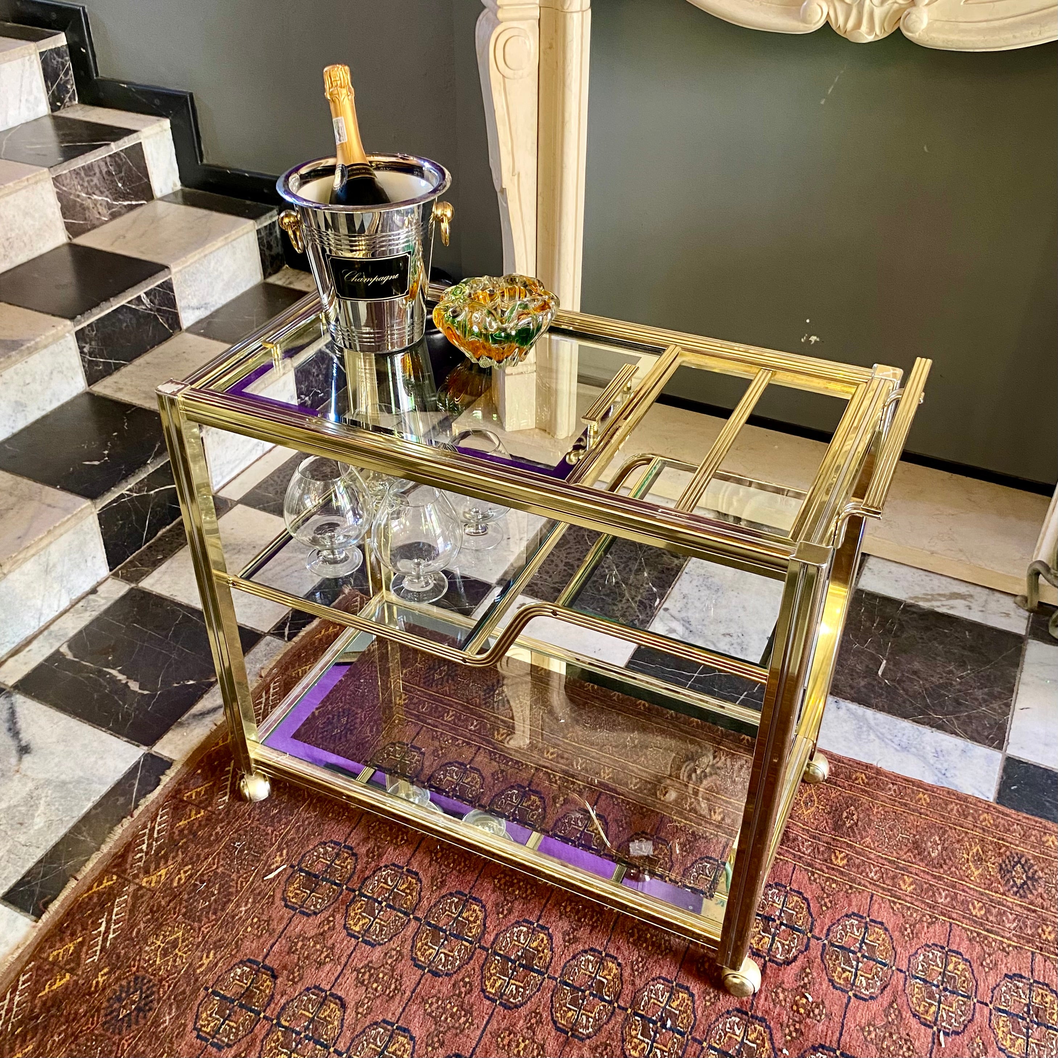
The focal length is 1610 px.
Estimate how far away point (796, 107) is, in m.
2.352
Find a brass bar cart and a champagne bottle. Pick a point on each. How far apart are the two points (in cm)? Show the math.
Brass bar cart: pixel (491, 635), depth ~ 180.5 cm
Champagne bottle: pixel (349, 145), depth ~ 165.7 cm
Gap across the image ~ 53.5 cm
Depth gap = 180.5 - 165.7 = 14.8 cm
Straight-line distance = sqrt(gap across the image**2 + depth gap**2) = sqrt(53.5**2 + 14.8**2) = 55.5 cm
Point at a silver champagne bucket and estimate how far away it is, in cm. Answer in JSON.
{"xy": [369, 248], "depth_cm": 163.0}
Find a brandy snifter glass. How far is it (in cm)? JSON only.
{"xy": [327, 514], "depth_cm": 186.1}
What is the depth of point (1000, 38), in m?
2.134
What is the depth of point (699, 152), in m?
2.456
